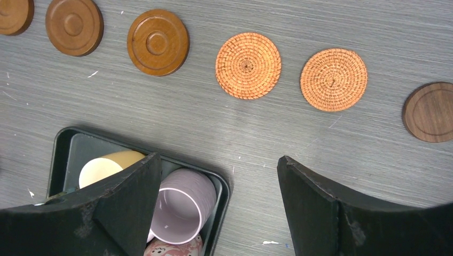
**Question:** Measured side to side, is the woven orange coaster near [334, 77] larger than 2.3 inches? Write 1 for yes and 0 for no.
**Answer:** 1

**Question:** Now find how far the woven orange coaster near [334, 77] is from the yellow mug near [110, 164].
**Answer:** approx 14.2 inches

